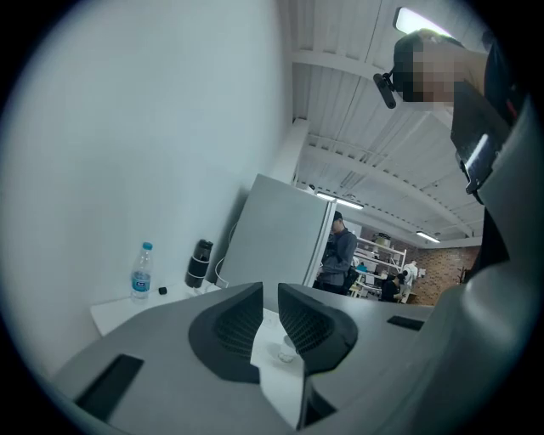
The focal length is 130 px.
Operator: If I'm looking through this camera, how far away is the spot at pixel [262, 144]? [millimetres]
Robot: approximately 981 mm
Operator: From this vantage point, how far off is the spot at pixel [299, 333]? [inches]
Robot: approximately 2.9 in
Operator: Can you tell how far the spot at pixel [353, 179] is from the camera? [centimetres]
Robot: approximately 258.0 cm
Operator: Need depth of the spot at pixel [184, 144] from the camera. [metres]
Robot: approximately 0.368 m
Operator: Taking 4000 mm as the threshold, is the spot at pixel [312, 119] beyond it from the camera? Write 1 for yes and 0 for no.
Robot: 0
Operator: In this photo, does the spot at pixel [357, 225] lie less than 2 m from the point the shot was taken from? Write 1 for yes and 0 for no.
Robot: 0
